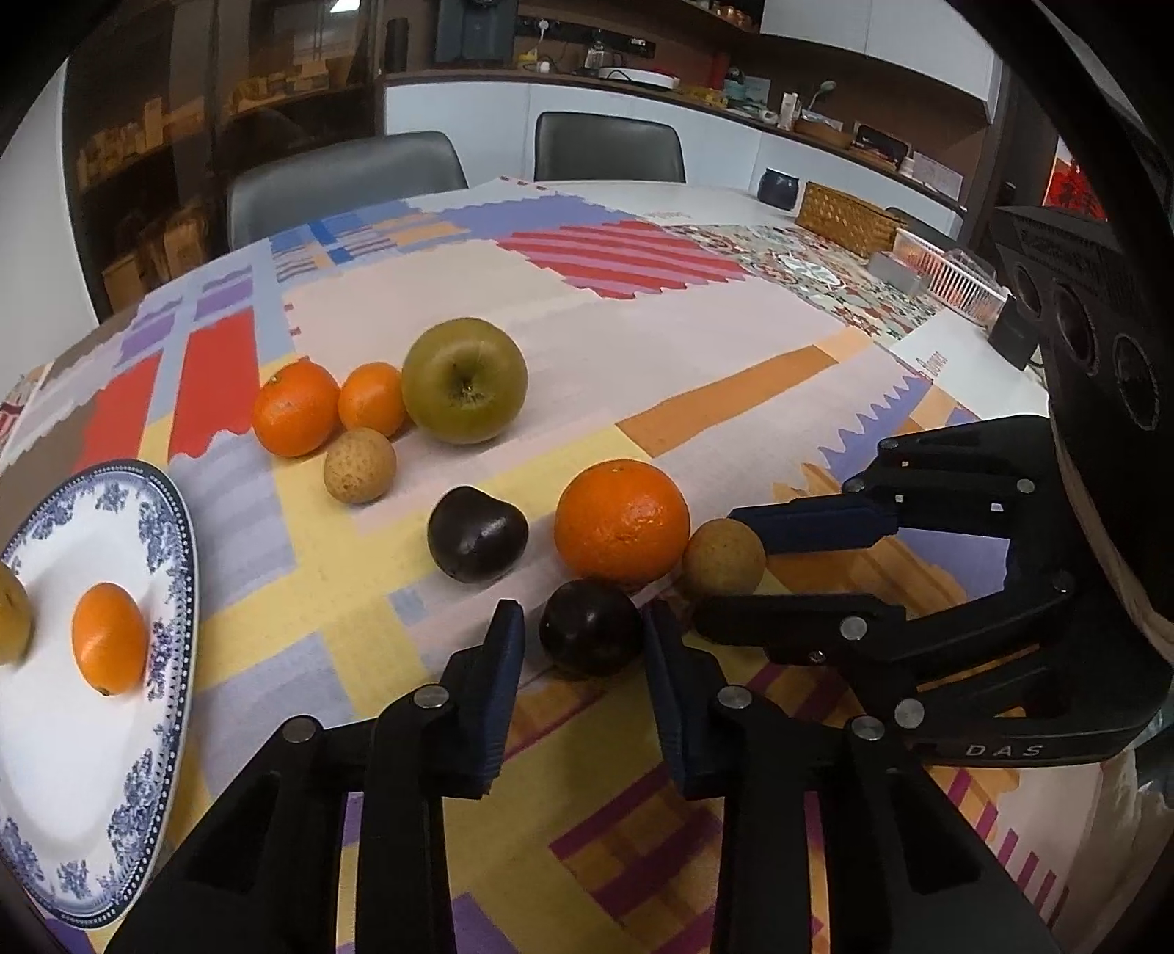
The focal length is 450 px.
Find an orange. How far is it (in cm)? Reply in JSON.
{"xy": [621, 518], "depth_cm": 12.0}
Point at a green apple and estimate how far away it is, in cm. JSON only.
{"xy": [467, 376], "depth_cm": 15.1}
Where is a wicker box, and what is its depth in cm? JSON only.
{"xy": [853, 223], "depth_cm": 56.5}
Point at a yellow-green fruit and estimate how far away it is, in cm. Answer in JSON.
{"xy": [723, 561], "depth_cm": 12.5}
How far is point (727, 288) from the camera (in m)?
0.328
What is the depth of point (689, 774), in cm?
6.3
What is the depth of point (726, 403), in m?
0.216
